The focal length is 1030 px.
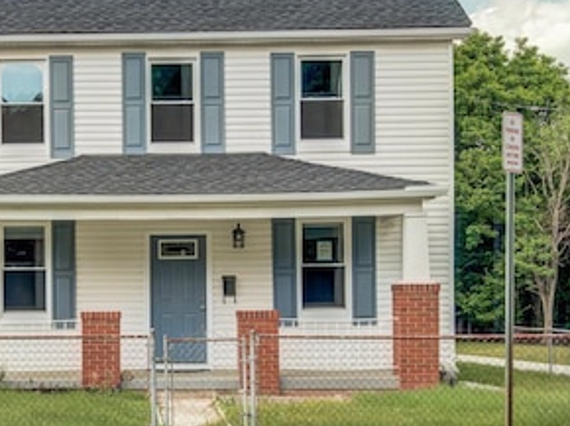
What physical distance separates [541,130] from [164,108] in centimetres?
2673

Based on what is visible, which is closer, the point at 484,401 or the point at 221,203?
the point at 484,401

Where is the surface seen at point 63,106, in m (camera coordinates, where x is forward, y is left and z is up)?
(18.17, 3.94, 1.90)

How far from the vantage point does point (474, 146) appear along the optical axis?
45.1m

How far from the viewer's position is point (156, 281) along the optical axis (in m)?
17.7

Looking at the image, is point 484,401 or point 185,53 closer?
point 484,401

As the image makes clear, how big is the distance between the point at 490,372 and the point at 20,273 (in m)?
8.91

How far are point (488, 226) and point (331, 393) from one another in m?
30.5

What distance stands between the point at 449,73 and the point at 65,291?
7707 mm

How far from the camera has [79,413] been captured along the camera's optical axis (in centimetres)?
1192

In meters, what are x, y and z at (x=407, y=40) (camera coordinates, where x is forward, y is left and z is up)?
(18.57, -2.12, 3.03)

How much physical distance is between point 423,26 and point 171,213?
571 centimetres

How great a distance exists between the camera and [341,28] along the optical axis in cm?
1836

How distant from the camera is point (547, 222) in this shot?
4333cm

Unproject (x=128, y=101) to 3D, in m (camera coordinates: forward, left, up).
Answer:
(18.34, 2.79, 2.01)

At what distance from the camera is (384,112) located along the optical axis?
18619 mm

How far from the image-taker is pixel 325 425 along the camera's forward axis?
448 inches

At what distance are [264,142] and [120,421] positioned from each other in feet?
26.0

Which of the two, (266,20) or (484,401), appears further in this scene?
(266,20)

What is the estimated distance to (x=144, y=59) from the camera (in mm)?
18361

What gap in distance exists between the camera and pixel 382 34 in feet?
60.3
